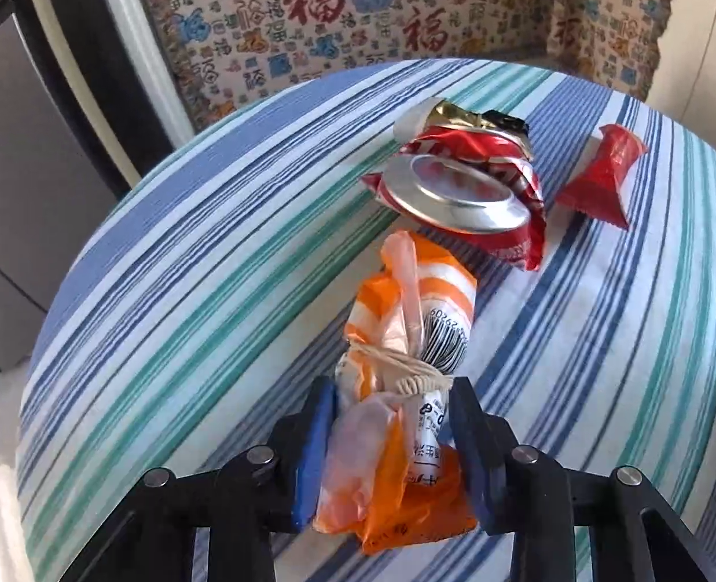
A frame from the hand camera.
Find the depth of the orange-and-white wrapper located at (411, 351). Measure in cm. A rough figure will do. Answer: 11 cm.
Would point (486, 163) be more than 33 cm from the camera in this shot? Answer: No.
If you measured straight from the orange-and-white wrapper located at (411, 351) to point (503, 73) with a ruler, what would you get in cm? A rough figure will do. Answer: 32 cm.
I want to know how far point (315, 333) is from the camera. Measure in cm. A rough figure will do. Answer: 16 cm.
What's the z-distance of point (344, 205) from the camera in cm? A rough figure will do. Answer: 20 cm.
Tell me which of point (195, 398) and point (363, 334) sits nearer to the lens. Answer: Point (363, 334).
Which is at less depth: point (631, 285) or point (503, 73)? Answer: Point (631, 285).
